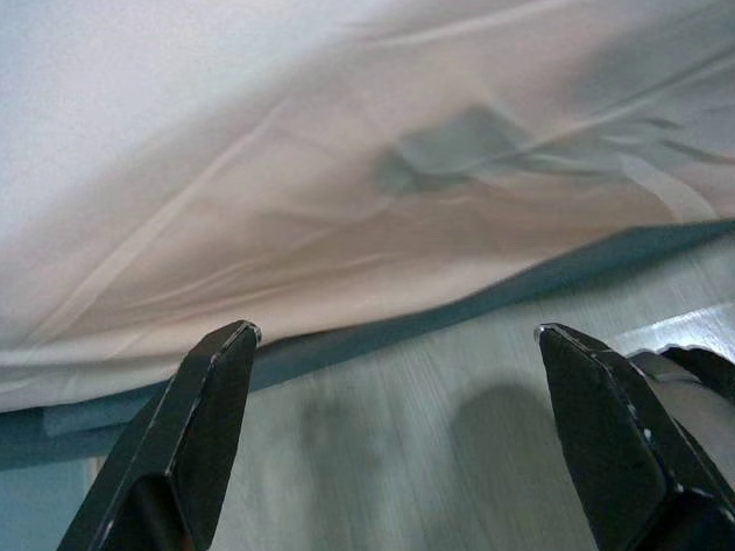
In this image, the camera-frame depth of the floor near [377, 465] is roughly 21.6 inches.
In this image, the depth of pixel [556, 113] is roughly 6.6 inches.
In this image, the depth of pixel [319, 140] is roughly 6.4 inches.
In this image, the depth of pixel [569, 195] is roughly 8.4 inches.
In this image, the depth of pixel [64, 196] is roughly 7.0 inches.
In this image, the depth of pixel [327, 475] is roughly 22.3 inches.
